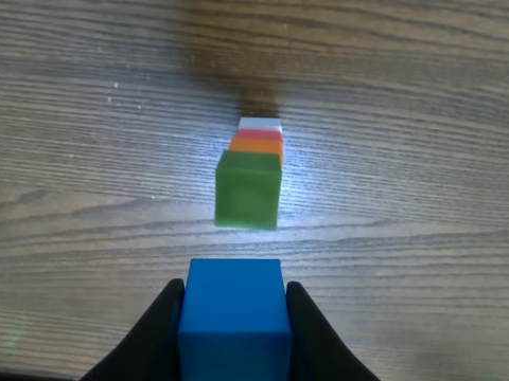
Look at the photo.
With y pointing up, when moving the mouse from the green cube at <248, 169> to the blue cube at <233, 326>, is the vertical offset negative or positive?
=> Negative
If a function returns true when its first argument is nearer the camera, does `check(the green cube at <248, 169>, the blue cube at <233, 326>)` return true?
=> No
If a portrait-mode effect kept the foreground crisp and blurred the background, which of the blue cube at <233, 326> or the green cube at <248, 169> would end up sharper?
=> The blue cube
